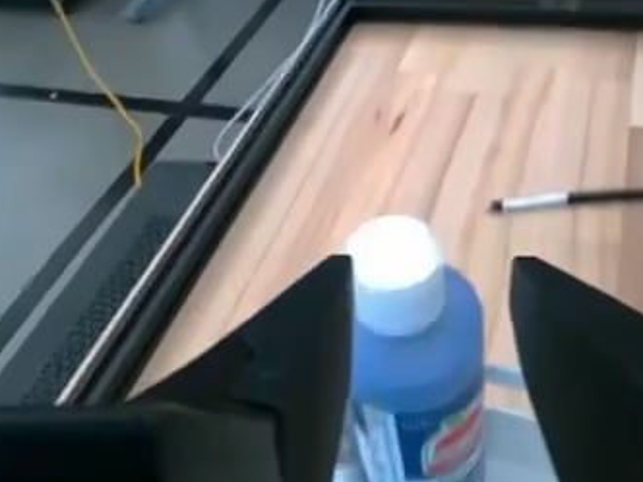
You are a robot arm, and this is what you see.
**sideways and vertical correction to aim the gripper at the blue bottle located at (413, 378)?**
1 millimeter to the left and 58 millimeters down, then it's aligned.

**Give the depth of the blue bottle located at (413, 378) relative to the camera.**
It's roughly 177 millimeters from the lens.

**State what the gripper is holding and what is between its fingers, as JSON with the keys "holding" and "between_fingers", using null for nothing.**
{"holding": null, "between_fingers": "blue bottle with a white cap"}

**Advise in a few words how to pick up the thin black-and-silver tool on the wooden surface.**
Pinch it gently across its shaft.

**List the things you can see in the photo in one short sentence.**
A blue bottle with a white cap, a thin black-and-silver brush-like tool, a pale blue item behind the bottle, a wooden tabletop with a black edge, and yellow and white cables are in view.

